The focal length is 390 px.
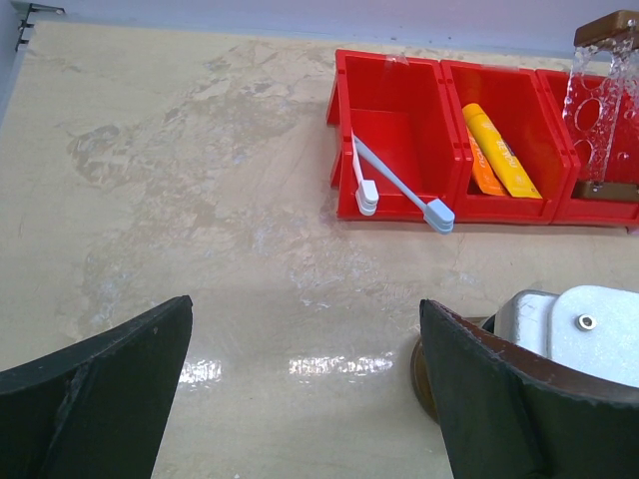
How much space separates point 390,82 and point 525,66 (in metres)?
0.277

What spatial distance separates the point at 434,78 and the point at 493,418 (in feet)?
1.363

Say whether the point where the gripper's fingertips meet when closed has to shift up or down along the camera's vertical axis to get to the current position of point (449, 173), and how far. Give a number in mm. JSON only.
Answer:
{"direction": "up", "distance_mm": 94}

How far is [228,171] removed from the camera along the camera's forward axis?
1.401ft

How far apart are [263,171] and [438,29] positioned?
1.240 ft

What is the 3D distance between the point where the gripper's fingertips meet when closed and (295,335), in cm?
22.4

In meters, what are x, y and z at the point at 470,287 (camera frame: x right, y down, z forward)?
(0.153, 0.048, 0.411)

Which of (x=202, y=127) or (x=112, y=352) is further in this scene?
(x=202, y=127)

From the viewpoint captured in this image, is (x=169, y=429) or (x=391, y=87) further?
(x=391, y=87)

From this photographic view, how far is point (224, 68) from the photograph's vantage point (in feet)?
1.614

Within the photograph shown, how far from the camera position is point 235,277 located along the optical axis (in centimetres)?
37.7

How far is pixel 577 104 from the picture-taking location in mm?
445

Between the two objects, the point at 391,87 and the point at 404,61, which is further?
the point at 391,87

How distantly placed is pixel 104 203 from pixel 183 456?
0.824 ft

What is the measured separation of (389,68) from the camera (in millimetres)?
434

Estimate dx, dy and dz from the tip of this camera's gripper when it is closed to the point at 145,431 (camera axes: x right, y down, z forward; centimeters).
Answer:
(-4.2, 2.8, -4.1)

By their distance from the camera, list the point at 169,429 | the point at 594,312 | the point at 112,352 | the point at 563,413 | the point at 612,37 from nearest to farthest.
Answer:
the point at 563,413, the point at 112,352, the point at 594,312, the point at 169,429, the point at 612,37

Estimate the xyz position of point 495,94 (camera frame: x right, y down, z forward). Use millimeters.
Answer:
(209, -183, 475)

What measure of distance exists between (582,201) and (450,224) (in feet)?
0.613

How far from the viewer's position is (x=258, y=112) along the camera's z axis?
18.48 inches

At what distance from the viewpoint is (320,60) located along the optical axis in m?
0.524

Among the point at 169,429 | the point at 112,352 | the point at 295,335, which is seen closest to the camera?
the point at 112,352

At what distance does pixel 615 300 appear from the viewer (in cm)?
12.7

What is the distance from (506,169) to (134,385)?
431mm

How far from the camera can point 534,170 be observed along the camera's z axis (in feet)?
1.449

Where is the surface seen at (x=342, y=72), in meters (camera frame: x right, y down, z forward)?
(0.018, -0.179, 0.408)

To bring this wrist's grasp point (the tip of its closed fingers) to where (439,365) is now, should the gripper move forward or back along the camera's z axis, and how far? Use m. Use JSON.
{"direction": "back", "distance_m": 0.027}
